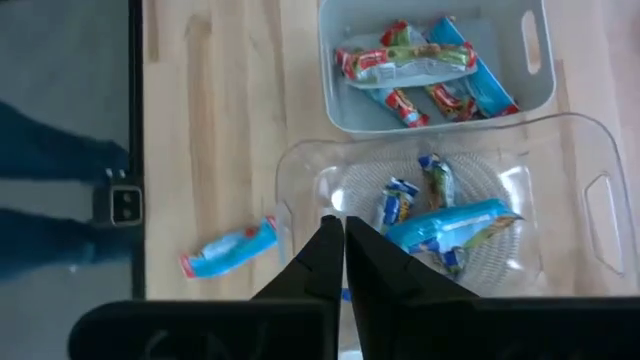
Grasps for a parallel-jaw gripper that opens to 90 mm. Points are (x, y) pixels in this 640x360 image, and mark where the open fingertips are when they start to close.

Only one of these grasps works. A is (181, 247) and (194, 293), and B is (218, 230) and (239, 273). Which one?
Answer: B

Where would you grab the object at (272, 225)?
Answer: [[223, 226], [246, 272]]

